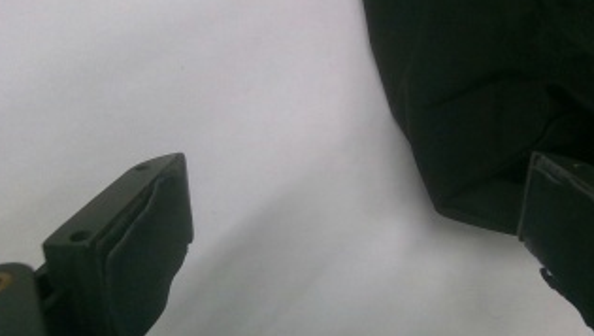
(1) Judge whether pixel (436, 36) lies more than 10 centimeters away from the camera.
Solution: yes
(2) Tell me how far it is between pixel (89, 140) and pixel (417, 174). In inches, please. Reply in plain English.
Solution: Straight-line distance, pixel (89, 140) to pixel (417, 174): 4.8 inches.
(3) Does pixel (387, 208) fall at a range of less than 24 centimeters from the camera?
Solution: yes
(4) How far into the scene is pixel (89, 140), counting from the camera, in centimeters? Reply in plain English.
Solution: The estimated depth of pixel (89, 140) from the camera is 14.6 centimeters.
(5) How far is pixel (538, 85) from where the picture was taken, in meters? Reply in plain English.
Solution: In this image, the depth of pixel (538, 85) is roughly 0.153 meters.
